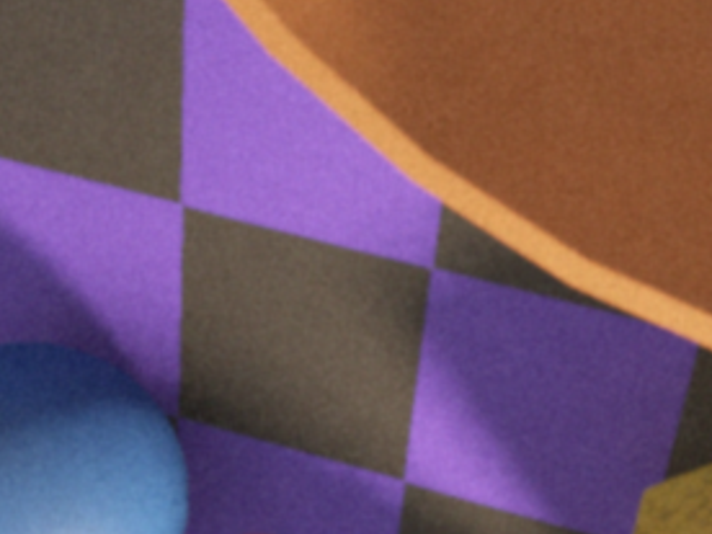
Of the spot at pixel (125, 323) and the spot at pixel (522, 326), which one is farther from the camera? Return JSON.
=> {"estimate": "spot at pixel (125, 323)"}
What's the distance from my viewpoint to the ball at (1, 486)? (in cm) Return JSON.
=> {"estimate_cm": 18.8}
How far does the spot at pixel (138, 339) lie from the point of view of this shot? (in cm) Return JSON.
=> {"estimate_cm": 22.7}
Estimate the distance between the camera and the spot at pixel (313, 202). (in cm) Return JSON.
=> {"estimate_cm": 20.0}
